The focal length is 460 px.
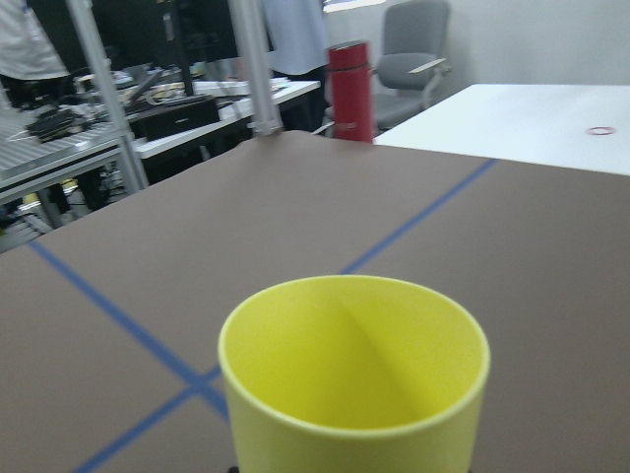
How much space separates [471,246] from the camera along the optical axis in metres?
0.38

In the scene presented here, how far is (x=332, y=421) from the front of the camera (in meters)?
0.15

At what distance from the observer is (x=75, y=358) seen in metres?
0.36

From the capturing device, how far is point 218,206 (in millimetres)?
569

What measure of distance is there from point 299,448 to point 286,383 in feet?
0.16

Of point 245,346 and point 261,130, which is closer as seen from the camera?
point 245,346

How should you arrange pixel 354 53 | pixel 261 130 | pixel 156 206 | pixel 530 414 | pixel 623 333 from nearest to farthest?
1. pixel 530 414
2. pixel 623 333
3. pixel 156 206
4. pixel 354 53
5. pixel 261 130

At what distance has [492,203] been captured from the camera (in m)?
0.43

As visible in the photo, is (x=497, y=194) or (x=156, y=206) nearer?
(x=497, y=194)

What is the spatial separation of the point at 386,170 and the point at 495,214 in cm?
17.0

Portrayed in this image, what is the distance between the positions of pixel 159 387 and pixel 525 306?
0.25m

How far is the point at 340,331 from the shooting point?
0.15m

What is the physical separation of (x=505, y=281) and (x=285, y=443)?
0.27 metres

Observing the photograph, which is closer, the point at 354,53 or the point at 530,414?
the point at 530,414

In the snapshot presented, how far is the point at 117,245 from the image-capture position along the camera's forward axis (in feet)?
1.72

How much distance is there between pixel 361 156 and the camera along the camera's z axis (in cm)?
61.9

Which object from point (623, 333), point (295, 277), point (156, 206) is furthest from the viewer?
point (156, 206)

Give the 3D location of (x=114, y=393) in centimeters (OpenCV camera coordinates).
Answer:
(-13.8, 10.7, 31.4)

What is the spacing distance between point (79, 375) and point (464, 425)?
0.32 m

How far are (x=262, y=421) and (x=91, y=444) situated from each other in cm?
22.9

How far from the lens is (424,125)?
98.8 cm

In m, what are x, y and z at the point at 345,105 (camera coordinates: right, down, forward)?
(0.047, -0.209, 0.721)

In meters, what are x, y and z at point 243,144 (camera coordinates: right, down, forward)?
(-0.125, -0.164, 0.799)
